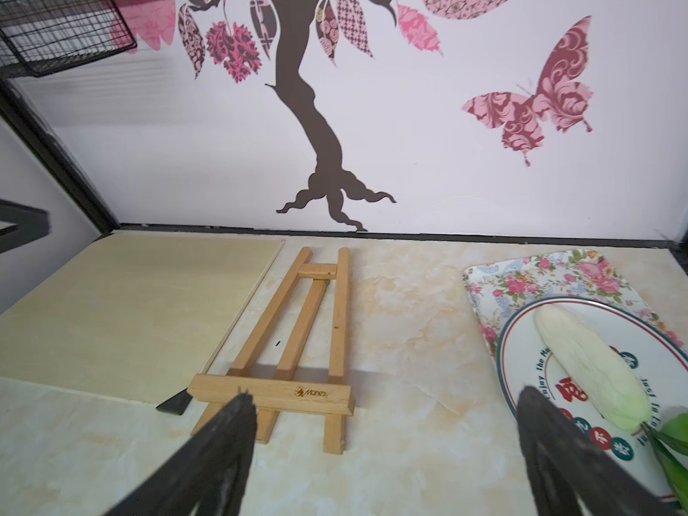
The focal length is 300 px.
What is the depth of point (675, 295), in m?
0.412
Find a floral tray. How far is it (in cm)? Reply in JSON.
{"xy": [503, 285], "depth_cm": 45.7}
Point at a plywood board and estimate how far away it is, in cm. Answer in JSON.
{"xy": [126, 324], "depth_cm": 49.0}
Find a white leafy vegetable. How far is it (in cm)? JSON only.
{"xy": [599, 371], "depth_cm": 30.4}
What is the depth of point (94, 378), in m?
0.421
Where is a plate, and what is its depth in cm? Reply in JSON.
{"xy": [527, 365], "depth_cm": 35.6}
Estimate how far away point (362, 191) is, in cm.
58.1
